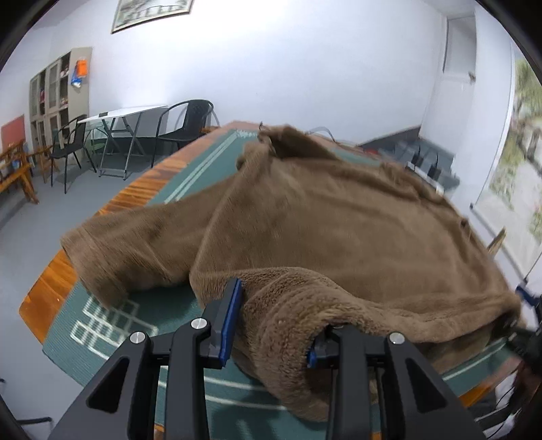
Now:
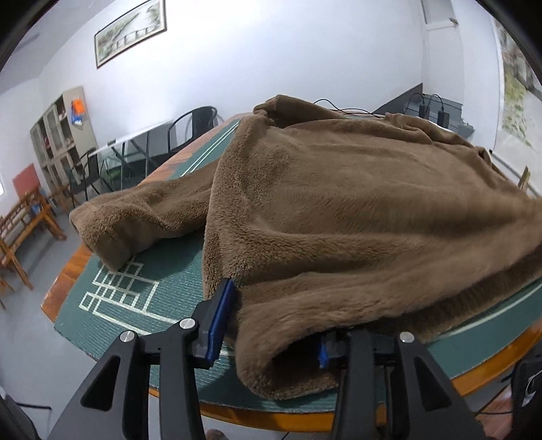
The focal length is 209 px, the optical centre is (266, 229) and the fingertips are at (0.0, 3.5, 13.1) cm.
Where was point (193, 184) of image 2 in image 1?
[189, 215]
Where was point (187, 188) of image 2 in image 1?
[183, 219]
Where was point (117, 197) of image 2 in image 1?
[115, 228]
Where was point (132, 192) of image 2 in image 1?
[130, 221]
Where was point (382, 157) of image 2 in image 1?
[372, 218]
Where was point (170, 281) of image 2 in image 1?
[170, 329]
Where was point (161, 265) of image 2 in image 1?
[159, 310]
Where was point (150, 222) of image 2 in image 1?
[155, 273]
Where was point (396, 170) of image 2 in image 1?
[383, 236]
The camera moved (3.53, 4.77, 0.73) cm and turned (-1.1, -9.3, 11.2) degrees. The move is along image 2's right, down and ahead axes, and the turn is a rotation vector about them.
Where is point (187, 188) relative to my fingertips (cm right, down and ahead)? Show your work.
In image 1: (183, 219)
Lens distortion: too large to triangulate
Estimated depth ≈ 22.4 cm
Right of the camera ≈ -9.1 cm
Down from the camera ≈ -4.7 cm
Offset = (right, down, depth) - fingertips = (-9.1, -4.7, 22.4) - (0.0, 3.5, 13.1) = (-9.1, -8.2, 9.3) cm
Is that point where the fingertips would close? no
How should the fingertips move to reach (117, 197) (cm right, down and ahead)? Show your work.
In image 1: (115, 228)
Lens distortion: too large to triangulate
Estimated depth ≈ 15.2 cm
Right of the camera ≈ -13.5 cm
Down from the camera ≈ -2.9 cm
Offset = (right, down, depth) - fingertips = (-13.5, -2.9, 15.2) - (0.0, 3.5, 13.1) = (-13.5, -6.4, 2.1) cm
Is that point where the fingertips would close? no
